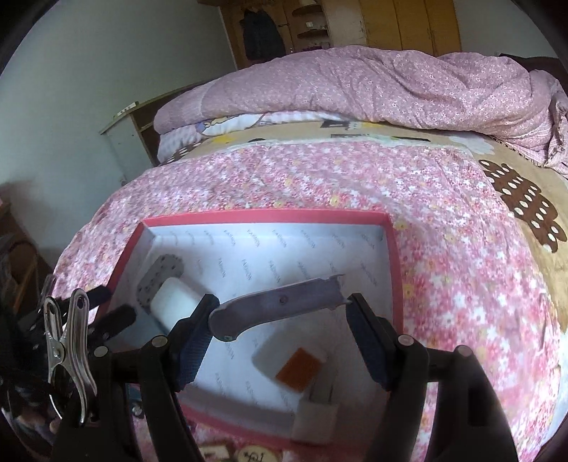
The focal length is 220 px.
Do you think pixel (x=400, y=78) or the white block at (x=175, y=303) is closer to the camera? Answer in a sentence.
That's the white block at (x=175, y=303).

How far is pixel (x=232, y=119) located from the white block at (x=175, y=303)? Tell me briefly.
~0.636 m

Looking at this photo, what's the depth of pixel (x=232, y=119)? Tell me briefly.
0.635 m, roughly.

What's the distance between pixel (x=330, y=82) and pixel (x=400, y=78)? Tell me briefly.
0.194 m

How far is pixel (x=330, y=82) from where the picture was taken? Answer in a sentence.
It's roughly 0.497 m from the lens.

